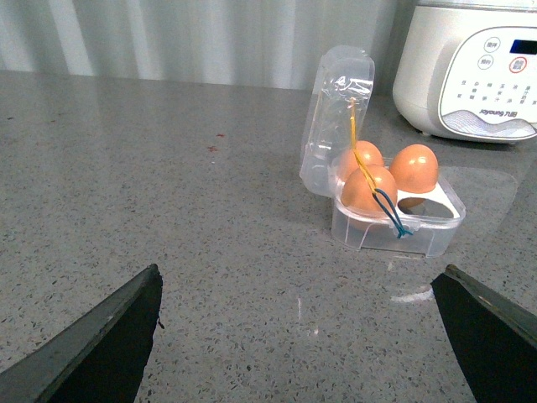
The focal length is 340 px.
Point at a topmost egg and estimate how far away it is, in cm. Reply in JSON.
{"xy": [414, 167], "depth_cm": 28.9}
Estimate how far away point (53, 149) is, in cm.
39.7
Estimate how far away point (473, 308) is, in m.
0.08
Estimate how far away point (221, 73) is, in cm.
71.7
